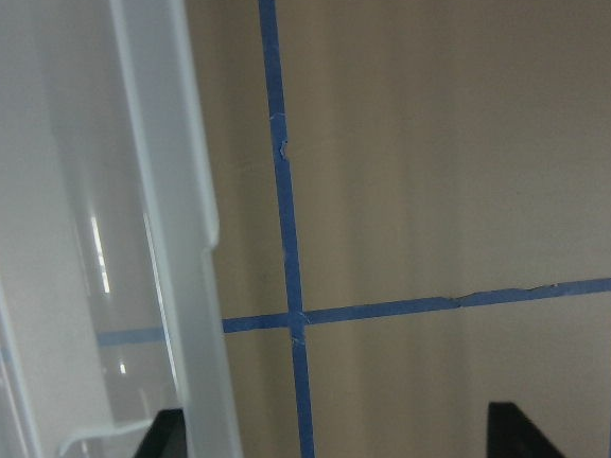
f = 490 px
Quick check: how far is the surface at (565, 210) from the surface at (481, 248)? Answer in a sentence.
The straight-line distance between the surface at (565, 210) and the surface at (481, 248) is 2.5 inches.

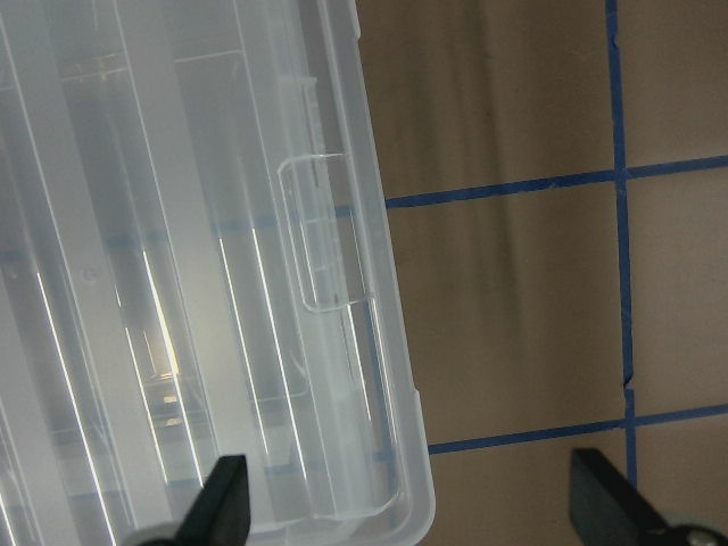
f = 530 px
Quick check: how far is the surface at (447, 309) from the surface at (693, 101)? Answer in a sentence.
The straight-line distance between the surface at (447, 309) and the surface at (693, 101) is 11.2 inches.

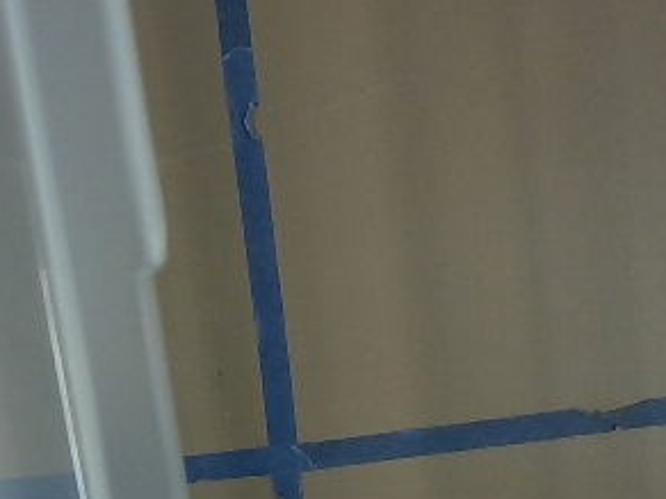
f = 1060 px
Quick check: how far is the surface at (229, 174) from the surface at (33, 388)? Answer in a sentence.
The straight-line distance between the surface at (229, 174) and the surface at (33, 388) is 4.1 inches.

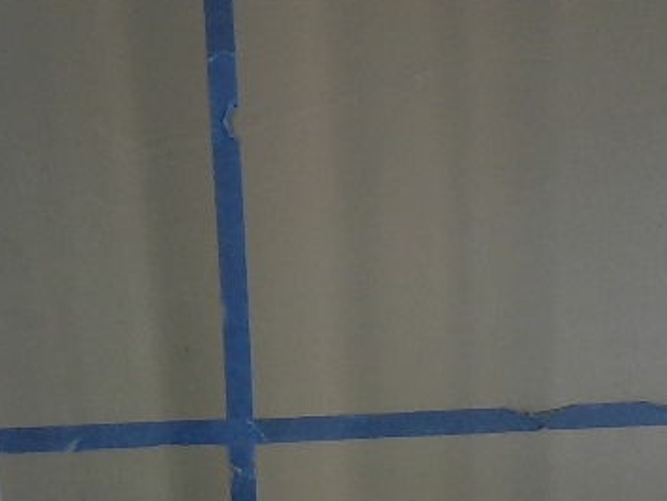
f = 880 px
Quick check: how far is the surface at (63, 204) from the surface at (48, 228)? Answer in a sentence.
The straight-line distance between the surface at (63, 204) and the surface at (48, 228) is 0.4 inches.

